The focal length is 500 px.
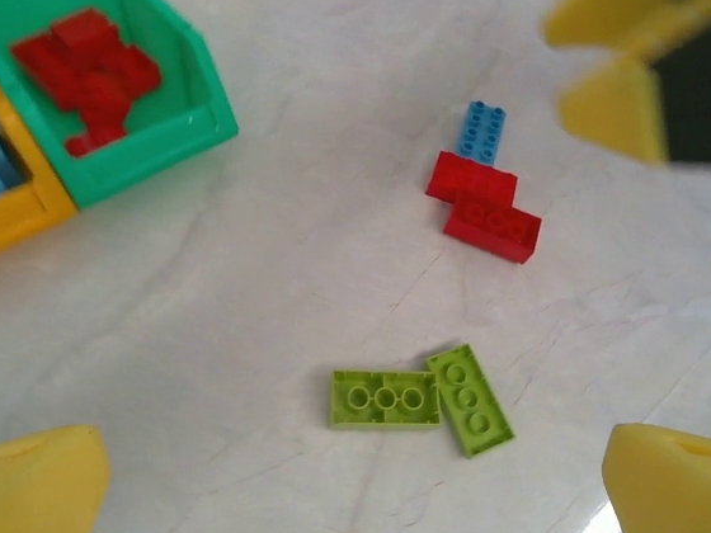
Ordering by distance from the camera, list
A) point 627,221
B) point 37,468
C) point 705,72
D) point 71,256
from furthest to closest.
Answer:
1. point 627,221
2. point 71,256
3. point 705,72
4. point 37,468

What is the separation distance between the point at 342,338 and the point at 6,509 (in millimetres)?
262

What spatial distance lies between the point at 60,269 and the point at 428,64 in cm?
34.9

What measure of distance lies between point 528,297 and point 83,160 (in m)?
0.311

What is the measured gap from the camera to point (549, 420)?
319 mm

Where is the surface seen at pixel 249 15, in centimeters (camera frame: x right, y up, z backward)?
(-9.8, 23.3, -45.8)

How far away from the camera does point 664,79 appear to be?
14.2 cm

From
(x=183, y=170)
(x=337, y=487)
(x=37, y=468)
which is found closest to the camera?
(x=37, y=468)

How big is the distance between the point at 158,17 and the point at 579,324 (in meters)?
0.367

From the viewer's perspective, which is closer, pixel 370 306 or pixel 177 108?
pixel 370 306

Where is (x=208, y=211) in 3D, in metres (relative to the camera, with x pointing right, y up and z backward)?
(-0.105, 0.040, -0.357)

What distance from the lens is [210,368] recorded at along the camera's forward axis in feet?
1.005

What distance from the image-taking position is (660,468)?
7.8 cm

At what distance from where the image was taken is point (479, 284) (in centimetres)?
35.8

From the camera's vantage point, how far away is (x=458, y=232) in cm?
36.2

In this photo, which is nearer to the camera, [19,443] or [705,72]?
[19,443]

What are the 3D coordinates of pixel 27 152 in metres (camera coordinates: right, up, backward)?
(-0.193, 0.067, -0.288)

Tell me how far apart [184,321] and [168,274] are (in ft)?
0.119

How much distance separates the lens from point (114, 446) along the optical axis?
279 millimetres

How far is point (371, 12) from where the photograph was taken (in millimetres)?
483

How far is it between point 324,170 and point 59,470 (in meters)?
0.326

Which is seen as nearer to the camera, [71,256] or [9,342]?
[9,342]

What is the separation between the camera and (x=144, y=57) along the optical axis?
1.255ft
